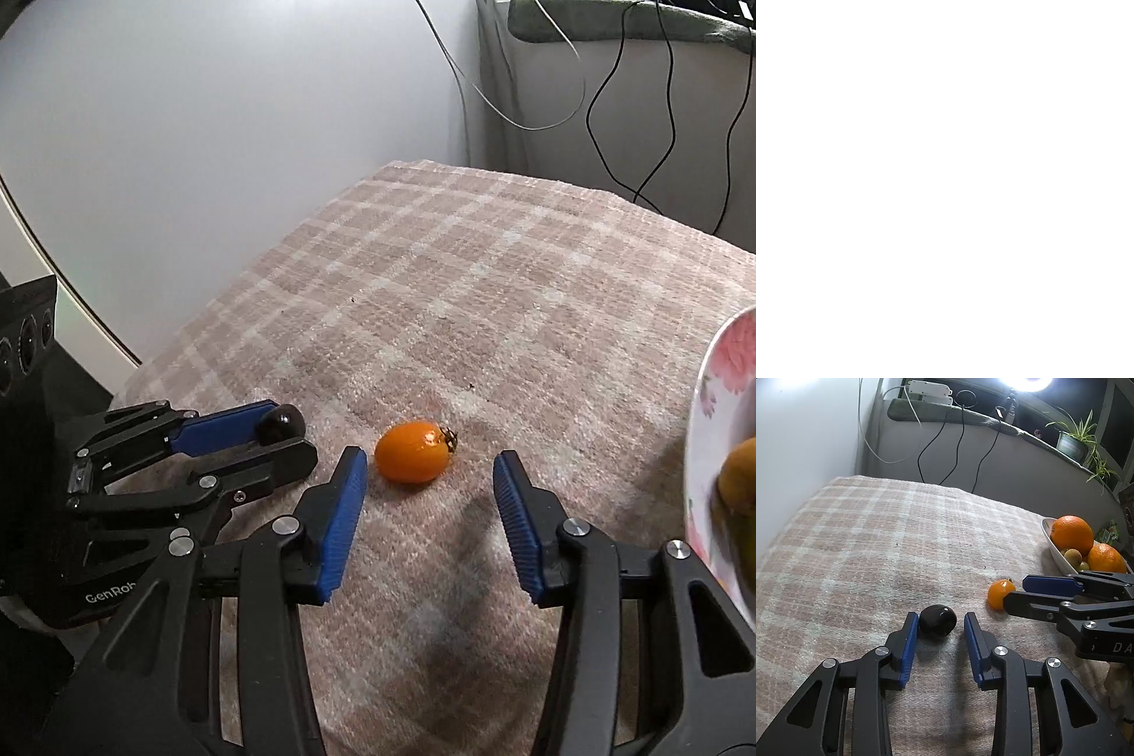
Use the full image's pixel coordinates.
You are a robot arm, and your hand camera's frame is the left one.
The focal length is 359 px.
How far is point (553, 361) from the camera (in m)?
0.157
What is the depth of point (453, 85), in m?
0.392
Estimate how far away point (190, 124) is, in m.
0.205
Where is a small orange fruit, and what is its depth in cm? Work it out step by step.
Pixel: (415, 452)
Edge pixels: (377, 442), (450, 461)
Size in the image = sqrt((450 - 377)**2 + (461 - 442)**2) = 75 px
Actual size ~ 2.8 cm
Distance from the camera = focal length * actual size / size in the image = 359 * 2.8 / 75 = 13.4 cm
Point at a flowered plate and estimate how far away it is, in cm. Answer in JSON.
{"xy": [714, 407], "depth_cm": 9.4}
